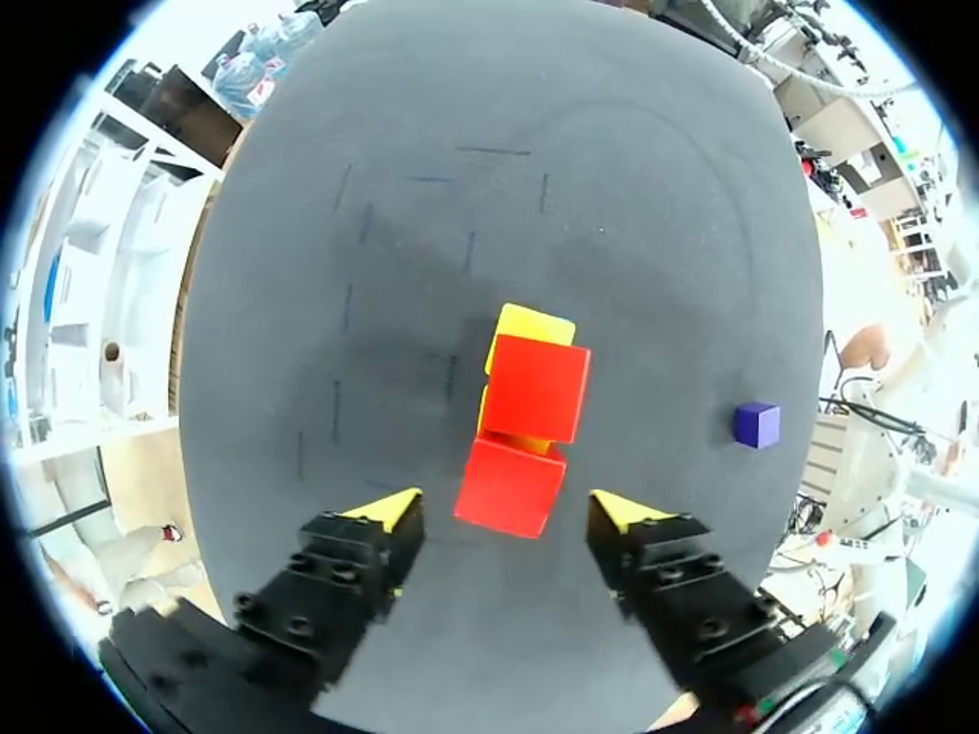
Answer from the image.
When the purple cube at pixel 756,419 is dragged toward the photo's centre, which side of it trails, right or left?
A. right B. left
A. right
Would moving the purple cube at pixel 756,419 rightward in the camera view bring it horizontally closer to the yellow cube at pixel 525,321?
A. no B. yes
A. no
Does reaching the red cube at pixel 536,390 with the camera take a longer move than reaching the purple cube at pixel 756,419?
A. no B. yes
A. no
